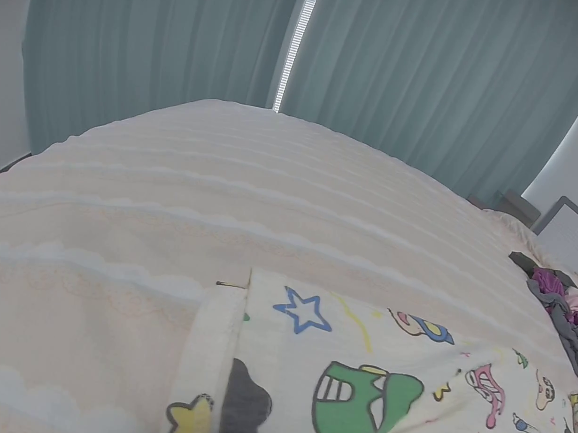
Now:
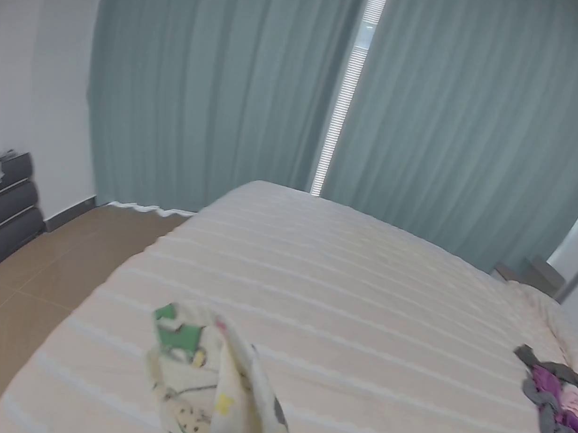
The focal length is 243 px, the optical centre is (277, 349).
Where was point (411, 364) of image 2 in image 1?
[416, 225]
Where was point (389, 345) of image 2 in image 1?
[386, 205]
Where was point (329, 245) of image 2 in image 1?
[295, 135]
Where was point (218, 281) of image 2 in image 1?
[156, 140]
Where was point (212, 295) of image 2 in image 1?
[147, 148]
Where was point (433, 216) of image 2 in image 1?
[403, 142]
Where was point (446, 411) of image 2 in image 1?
[472, 277]
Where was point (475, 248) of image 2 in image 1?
[447, 179]
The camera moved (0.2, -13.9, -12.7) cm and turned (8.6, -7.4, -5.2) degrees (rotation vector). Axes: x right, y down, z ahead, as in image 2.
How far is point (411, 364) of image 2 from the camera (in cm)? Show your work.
In image 1: (416, 225)
Lens distortion: too large to triangulate
Estimated depth: about 41.3 cm
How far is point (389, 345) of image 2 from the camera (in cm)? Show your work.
In image 1: (386, 205)
Lens distortion: too large to triangulate
Estimated depth: about 43.1 cm
